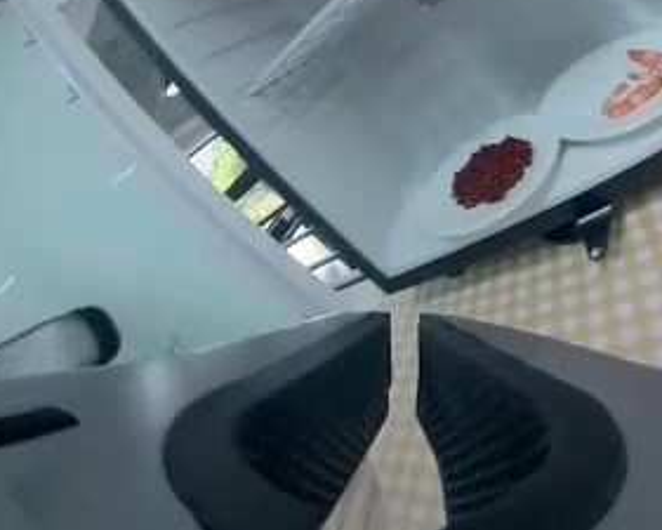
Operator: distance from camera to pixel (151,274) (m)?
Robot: About 1.364 meters.
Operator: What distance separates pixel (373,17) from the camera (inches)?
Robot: Looks like 13.7 inches.
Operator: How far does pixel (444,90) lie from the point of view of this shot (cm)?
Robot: Looks like 38.2 centimeters.
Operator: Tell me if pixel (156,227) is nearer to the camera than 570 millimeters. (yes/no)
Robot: No
